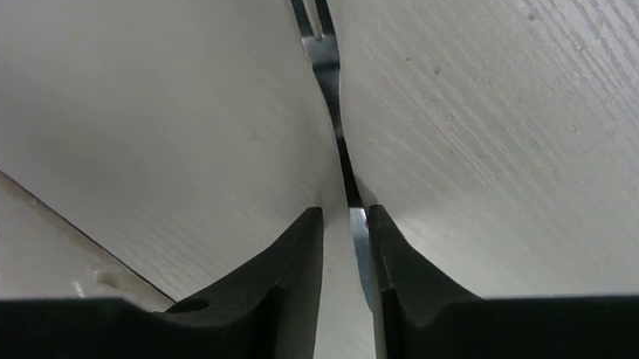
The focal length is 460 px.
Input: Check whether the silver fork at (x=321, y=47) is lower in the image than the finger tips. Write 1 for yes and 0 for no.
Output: 0
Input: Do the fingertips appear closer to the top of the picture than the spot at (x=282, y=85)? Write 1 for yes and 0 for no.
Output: 0
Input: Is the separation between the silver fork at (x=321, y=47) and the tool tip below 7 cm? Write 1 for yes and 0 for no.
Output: 1
